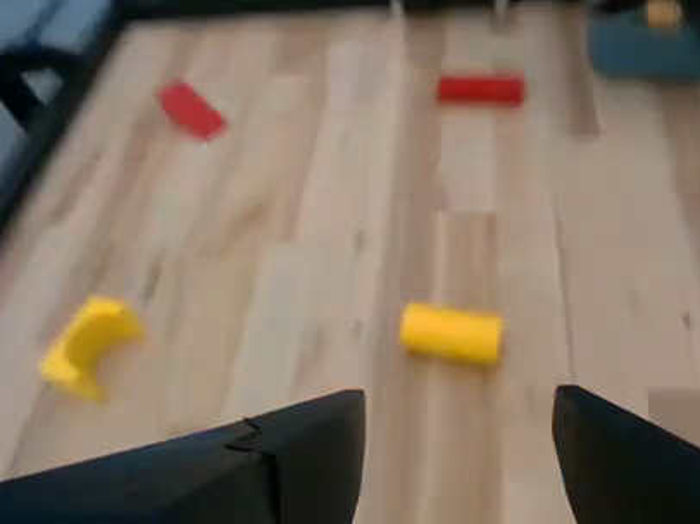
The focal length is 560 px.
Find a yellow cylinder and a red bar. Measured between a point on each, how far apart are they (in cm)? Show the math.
Yellow cylinder: at (443, 333), depth ≈ 34.7 cm
Red bar: at (462, 88), depth ≈ 49.8 cm
Offset across the image ≈ 21.6 cm
Depth offset = 49.8 − 34.7 = 15.1 cm
Straight-line distance = √(offset across the image² + depth offset²) = √(21.6² + 15.1²) = 26.4 cm
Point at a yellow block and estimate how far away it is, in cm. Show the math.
Position in the image: (107, 324)
Edges: (67, 389), (118, 301)
Apparent span = √((118 − 67)² + (389 − 301)²) = 102 px
Physical span ≈ 6.5 cm
Depth = focal length × physical span / apparent span = 560 × 6.5 / 102 = 35.7 cm
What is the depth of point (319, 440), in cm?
8.2
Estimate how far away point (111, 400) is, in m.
0.371
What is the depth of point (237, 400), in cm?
36.3
